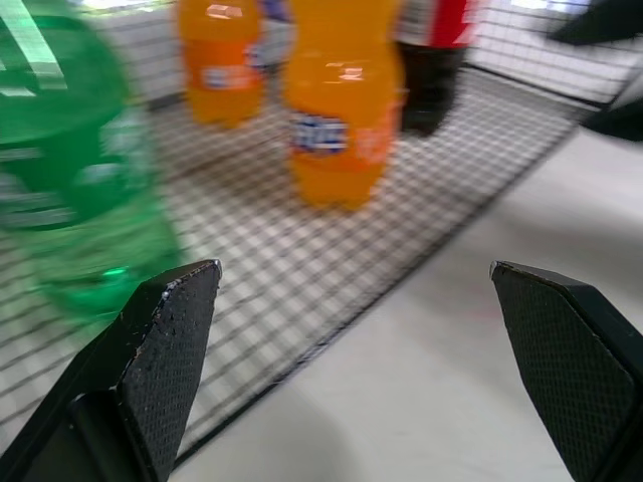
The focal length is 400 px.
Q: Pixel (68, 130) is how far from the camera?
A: 0.113 m
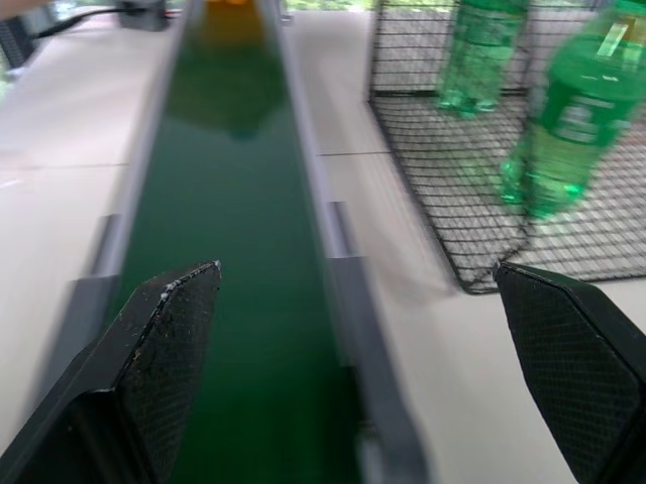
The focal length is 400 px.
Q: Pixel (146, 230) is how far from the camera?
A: 0.177 m
